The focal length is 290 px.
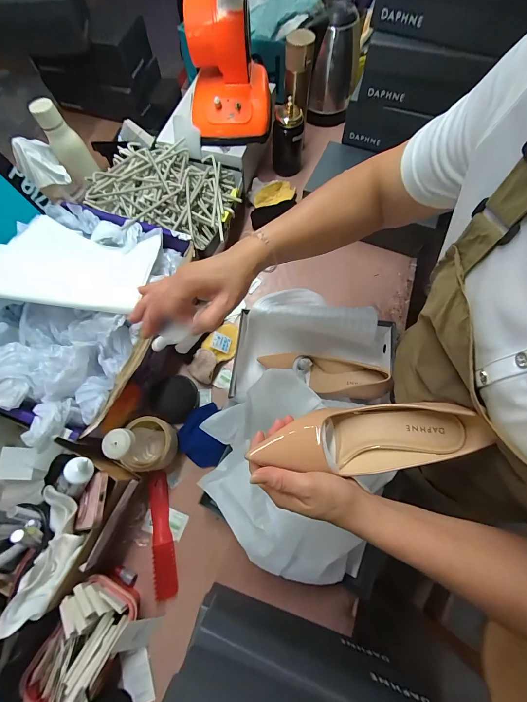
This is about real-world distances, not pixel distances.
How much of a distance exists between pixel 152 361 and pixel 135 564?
0.350 metres

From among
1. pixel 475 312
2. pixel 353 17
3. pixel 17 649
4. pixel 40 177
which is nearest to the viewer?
pixel 475 312

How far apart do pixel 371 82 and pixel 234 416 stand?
28.18 inches

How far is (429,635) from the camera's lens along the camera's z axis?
1.046m

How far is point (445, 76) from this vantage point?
53.6 centimetres

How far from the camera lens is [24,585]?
399mm

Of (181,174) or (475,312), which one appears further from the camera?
(181,174)

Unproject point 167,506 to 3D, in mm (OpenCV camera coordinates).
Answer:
(-176, 285, 528)

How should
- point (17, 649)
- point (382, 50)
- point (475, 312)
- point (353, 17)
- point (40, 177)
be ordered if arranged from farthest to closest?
1. point (353, 17)
2. point (40, 177)
3. point (382, 50)
4. point (17, 649)
5. point (475, 312)

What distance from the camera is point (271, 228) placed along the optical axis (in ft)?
1.122

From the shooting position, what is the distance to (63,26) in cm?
64.6

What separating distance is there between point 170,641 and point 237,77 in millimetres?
1187

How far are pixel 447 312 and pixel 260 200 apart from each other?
0.613m

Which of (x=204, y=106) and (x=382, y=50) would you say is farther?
(x=204, y=106)

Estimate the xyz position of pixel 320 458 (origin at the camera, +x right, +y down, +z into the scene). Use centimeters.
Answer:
(6.2, 11.6, 31.2)

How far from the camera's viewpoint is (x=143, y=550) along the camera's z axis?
19.78 inches

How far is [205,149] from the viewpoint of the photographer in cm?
69.7

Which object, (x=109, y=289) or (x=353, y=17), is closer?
(x=109, y=289)

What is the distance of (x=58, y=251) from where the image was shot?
51.5 cm

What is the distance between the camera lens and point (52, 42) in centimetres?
68.1

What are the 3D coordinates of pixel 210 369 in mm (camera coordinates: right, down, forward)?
(-106, 37, 583)

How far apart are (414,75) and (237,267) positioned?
1.943 ft

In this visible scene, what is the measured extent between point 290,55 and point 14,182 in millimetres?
640
